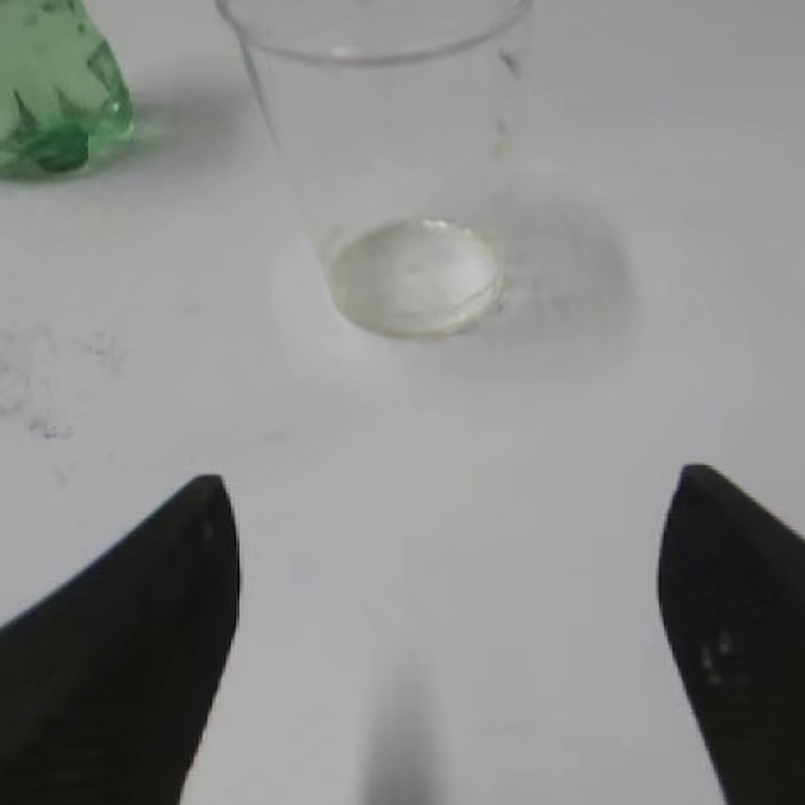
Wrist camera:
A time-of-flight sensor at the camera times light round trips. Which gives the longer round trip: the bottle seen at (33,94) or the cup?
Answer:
the bottle
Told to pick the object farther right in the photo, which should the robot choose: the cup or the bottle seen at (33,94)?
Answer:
the cup
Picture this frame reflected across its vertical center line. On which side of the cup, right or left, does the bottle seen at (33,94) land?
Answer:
right
